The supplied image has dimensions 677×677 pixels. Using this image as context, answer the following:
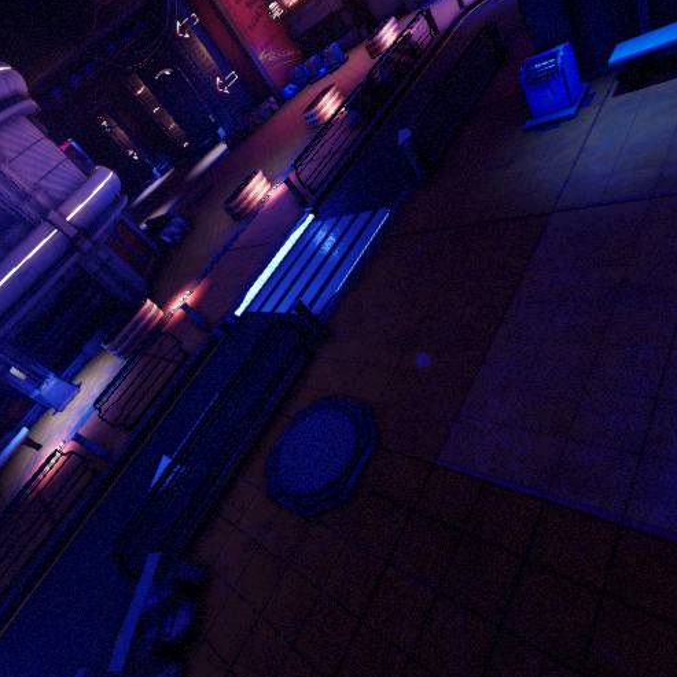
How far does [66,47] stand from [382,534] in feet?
94.2

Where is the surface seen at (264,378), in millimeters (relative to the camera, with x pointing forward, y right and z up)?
(9847, -1709, -907)

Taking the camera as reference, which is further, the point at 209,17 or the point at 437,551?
the point at 209,17

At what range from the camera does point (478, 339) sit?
6.97 metres

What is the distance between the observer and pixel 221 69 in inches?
1146

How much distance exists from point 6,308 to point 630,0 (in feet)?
61.7

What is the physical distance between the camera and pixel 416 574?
5126 mm

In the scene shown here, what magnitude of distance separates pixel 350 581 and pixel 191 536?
130 inches

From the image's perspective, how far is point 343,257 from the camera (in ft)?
37.7

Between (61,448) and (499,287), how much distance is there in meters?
13.3

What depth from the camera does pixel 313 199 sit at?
1490 centimetres

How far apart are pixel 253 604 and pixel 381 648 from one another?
2.04 metres

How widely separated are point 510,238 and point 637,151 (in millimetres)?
2387

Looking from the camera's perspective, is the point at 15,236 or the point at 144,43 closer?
the point at 15,236

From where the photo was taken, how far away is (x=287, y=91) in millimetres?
29343

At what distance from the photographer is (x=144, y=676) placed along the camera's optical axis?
548 cm

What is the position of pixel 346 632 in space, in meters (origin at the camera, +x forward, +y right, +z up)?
(5.10, 0.08, -3.43)

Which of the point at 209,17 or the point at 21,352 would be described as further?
the point at 209,17

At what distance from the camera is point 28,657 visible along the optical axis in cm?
800

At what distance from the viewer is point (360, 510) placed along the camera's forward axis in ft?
19.9

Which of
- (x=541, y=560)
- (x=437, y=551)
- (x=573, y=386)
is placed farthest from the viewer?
(x=573, y=386)

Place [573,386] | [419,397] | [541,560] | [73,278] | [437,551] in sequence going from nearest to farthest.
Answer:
[541,560], [437,551], [573,386], [419,397], [73,278]

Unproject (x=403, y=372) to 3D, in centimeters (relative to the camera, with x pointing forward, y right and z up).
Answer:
(736, 104, -57)
